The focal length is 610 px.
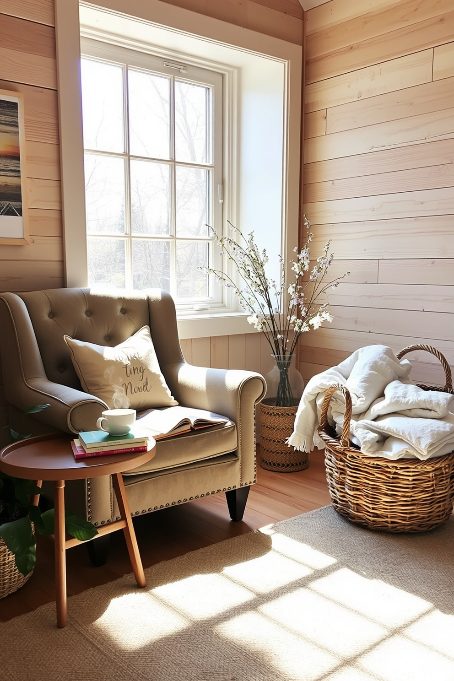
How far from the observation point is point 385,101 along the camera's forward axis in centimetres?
294

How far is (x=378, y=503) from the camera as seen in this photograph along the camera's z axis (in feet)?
7.41

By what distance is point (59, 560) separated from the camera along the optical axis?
5.57 feet

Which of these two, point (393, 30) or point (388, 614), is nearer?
point (388, 614)

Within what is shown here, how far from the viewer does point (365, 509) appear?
229cm

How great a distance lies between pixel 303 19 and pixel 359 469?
8.19 feet

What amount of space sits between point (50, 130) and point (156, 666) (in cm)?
201

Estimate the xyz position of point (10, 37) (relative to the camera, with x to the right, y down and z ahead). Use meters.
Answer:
(-0.84, -1.17, 2.34)

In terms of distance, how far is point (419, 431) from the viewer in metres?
2.15

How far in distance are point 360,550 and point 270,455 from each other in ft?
3.13

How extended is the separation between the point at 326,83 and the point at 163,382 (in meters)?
1.91

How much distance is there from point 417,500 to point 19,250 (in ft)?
5.96

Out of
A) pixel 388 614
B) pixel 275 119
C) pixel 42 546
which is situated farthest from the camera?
pixel 275 119

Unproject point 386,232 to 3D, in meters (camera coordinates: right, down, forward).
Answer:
(0.78, -0.53, 2.98)

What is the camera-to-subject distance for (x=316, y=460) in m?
3.27

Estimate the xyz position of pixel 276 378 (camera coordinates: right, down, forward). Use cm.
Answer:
(25, 19, 310)

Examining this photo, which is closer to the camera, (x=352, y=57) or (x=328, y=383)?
(x=328, y=383)

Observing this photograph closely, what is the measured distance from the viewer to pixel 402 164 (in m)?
2.88

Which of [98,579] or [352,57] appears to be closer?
[98,579]

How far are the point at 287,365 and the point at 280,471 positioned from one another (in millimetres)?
532

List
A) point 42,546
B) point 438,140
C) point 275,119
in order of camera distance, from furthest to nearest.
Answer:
point 275,119
point 438,140
point 42,546

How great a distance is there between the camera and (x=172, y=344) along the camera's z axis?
2.67 metres

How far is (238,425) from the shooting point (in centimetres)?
231
